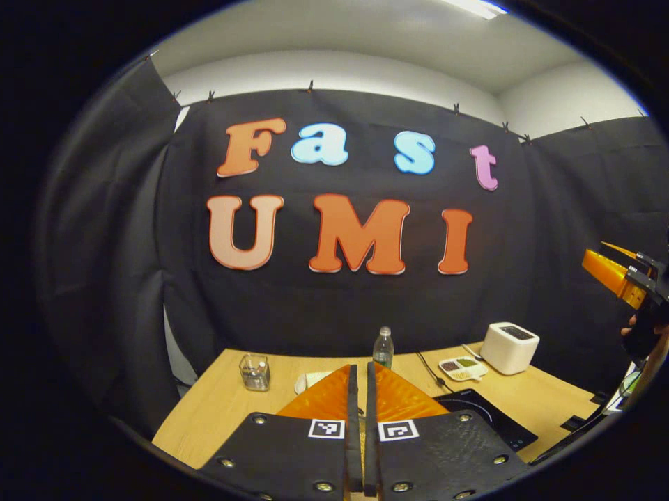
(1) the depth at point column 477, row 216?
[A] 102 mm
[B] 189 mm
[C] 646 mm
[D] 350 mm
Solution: [C]
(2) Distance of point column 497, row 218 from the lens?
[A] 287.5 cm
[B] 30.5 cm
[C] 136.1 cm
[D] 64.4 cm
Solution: [D]
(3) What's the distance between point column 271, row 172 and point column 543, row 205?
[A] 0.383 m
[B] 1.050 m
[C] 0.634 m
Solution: [B]
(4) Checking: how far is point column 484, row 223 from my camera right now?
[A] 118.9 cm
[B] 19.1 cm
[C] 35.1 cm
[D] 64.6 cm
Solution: [D]
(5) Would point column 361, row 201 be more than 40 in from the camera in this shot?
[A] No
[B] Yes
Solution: [A]
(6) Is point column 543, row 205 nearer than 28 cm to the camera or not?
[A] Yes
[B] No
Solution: [B]
